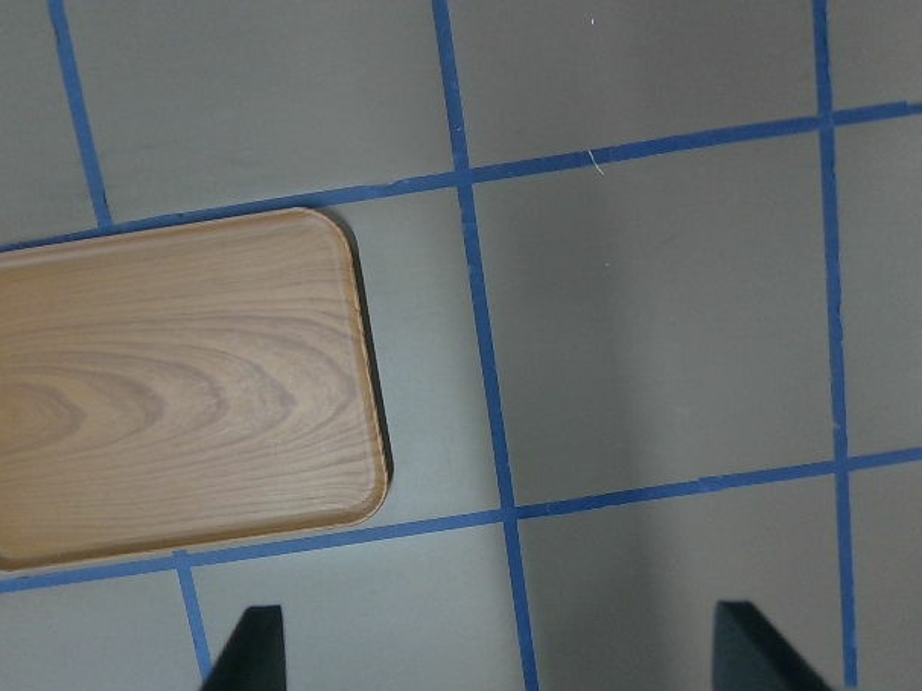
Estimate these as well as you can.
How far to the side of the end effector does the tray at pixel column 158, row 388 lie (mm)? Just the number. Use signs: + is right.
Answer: -211
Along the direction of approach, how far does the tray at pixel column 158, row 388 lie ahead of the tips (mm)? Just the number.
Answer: 333
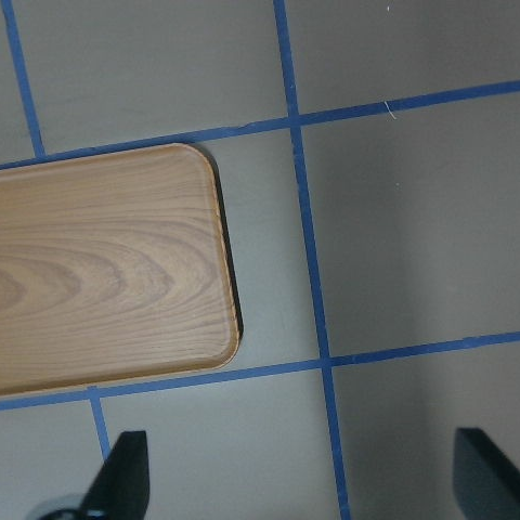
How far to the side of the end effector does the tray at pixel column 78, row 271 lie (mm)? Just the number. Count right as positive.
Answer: -193
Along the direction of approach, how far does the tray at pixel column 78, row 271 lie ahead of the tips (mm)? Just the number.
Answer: 337
